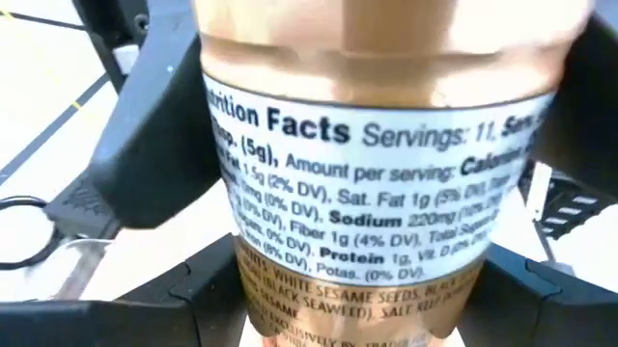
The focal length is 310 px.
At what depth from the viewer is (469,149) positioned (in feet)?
0.15

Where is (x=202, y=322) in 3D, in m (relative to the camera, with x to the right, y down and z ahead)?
(-0.022, 0.030, 0.063)

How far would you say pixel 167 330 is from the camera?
0.168ft

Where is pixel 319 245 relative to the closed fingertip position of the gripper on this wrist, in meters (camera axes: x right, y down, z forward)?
(-0.009, -0.007, -0.056)

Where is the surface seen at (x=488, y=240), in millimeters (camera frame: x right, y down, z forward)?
(35, 13, 62)

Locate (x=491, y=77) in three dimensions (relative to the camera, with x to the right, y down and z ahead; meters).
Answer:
(0.024, -0.013, 0.041)

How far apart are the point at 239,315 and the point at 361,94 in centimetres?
7.0

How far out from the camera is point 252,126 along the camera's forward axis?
4.8cm

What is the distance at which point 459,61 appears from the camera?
1.55 inches

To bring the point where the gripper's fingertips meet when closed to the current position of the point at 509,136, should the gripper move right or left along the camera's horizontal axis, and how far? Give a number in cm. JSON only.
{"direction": "right", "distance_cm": 2.0}

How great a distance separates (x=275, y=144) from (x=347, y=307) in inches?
1.36

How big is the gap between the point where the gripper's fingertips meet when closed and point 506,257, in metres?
0.05

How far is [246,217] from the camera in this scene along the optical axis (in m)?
0.06

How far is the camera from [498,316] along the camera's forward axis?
70mm

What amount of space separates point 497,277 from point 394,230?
0.04m

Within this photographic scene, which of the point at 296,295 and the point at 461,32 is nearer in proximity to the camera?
the point at 461,32

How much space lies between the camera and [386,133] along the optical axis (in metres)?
0.04

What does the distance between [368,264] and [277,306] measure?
24 mm

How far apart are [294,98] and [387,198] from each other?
20 millimetres

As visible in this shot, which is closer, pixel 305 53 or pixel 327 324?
pixel 305 53

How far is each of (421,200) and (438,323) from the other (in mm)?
34

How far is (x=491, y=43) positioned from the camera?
0.128 ft

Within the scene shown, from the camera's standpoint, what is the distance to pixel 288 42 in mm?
40

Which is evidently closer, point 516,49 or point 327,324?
point 516,49
